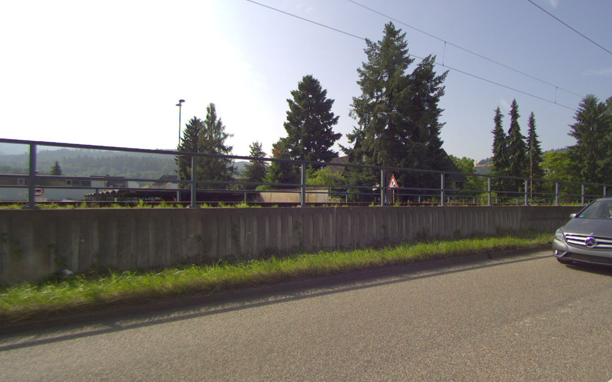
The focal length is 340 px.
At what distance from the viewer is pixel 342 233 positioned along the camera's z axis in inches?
317

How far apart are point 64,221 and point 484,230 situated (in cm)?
1100

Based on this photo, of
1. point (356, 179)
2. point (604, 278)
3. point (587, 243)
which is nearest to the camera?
point (604, 278)

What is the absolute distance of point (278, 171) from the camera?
1847 inches

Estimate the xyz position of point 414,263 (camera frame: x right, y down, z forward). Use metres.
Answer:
(2.25, 1.44, 7.03)

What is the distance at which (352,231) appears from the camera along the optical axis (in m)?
8.19

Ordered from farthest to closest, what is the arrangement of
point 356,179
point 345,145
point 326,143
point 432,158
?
1. point 326,143
2. point 345,145
3. point 432,158
4. point 356,179

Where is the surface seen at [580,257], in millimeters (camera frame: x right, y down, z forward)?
(6649, 1548, 8113)

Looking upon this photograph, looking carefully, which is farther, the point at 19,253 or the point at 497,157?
the point at 497,157

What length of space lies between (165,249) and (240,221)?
142cm

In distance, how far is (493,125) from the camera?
163 feet

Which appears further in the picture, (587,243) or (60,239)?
(587,243)

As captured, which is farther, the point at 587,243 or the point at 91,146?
the point at 587,243

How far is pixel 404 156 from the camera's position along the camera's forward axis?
31.2m

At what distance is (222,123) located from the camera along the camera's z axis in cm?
7326

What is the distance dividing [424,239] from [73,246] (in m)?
7.73

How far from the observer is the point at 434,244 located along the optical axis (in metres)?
7.66

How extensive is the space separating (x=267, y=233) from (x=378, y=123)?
27698mm

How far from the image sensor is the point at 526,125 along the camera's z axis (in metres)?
46.2

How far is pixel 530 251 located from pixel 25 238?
11.2 metres

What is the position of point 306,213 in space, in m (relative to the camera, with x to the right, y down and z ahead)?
(0.02, 0.47, 7.57)

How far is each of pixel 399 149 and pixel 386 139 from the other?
1.65 metres

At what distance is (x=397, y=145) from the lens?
31.5 m
